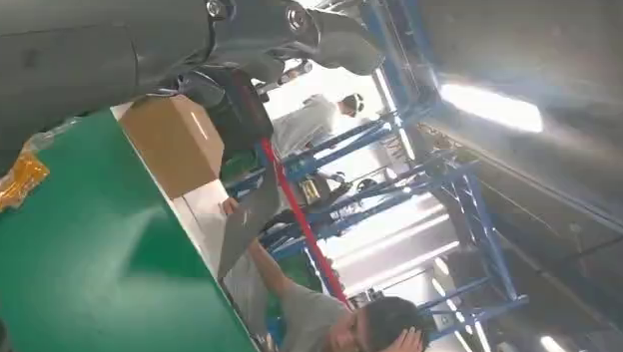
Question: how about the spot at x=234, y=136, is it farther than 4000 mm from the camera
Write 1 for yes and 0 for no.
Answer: 0

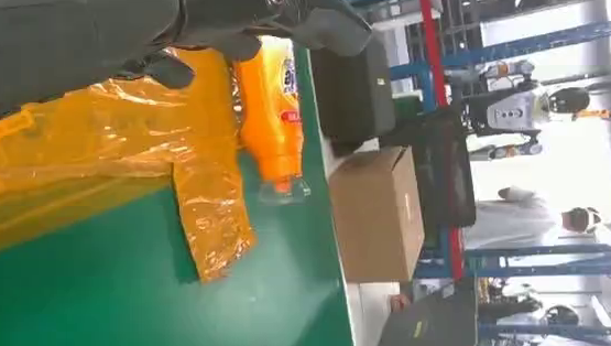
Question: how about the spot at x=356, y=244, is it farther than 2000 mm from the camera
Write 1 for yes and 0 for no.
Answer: 0

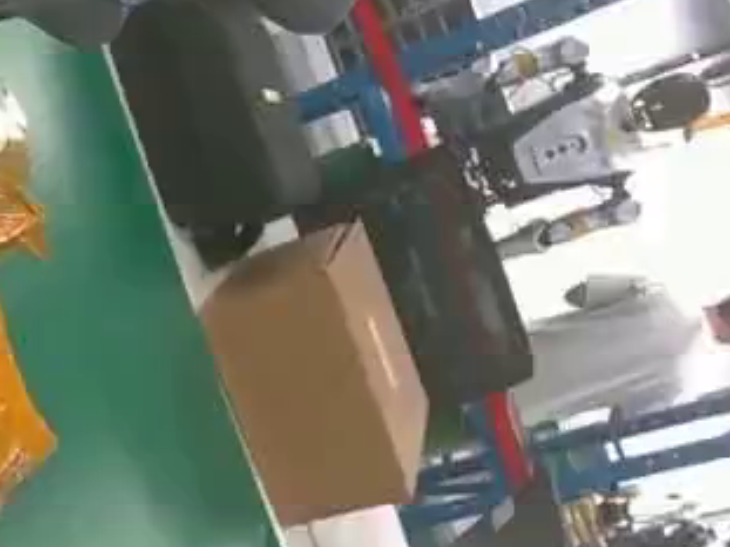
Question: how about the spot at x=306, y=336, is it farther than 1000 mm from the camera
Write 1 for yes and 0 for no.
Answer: 0

